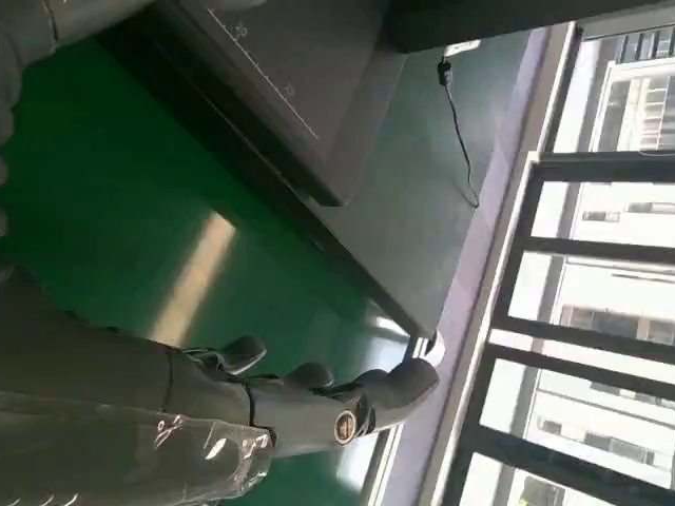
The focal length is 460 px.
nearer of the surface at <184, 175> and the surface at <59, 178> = the surface at <59, 178>
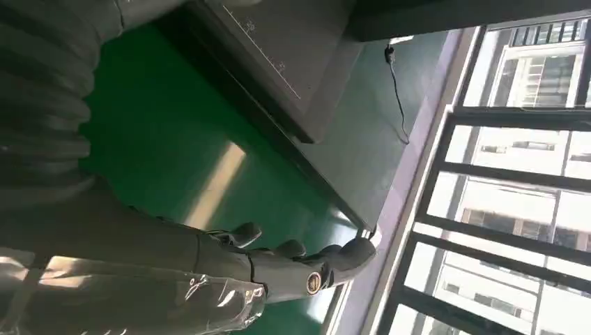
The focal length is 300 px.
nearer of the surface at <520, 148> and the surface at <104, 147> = the surface at <104, 147>
